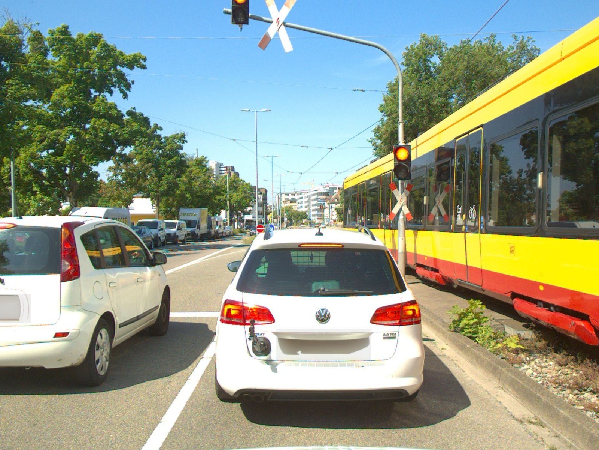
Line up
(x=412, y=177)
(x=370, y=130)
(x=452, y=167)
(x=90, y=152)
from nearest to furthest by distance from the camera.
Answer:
(x=452, y=167) → (x=412, y=177) → (x=90, y=152) → (x=370, y=130)

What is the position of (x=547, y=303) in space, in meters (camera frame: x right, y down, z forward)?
(2.91, 0.87, 7.06)

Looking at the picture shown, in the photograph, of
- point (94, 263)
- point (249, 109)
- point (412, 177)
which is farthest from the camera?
point (249, 109)

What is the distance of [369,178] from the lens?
20.6 meters

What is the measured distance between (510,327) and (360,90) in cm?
1402

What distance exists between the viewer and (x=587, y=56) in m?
6.12

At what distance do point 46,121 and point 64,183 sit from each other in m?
3.78

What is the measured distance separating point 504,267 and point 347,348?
448 centimetres

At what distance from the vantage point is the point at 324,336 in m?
4.47

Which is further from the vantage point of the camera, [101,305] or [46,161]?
[46,161]

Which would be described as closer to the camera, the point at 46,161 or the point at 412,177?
the point at 412,177

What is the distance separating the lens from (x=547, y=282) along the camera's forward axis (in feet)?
23.1

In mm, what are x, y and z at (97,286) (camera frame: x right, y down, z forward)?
(-1885, 548, 5686)

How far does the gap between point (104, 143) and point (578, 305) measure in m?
32.6

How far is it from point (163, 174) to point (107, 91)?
19.2 m

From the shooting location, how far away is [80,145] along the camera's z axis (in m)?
30.7

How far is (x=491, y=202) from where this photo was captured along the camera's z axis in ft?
30.8

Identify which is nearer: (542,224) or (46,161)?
(542,224)

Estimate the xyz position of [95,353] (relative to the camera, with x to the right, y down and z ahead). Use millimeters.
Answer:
(-1838, 1097, 5476)

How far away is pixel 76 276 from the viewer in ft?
17.7

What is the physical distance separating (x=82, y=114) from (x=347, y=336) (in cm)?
3319

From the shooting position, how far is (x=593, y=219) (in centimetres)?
601

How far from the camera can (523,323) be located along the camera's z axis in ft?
26.5
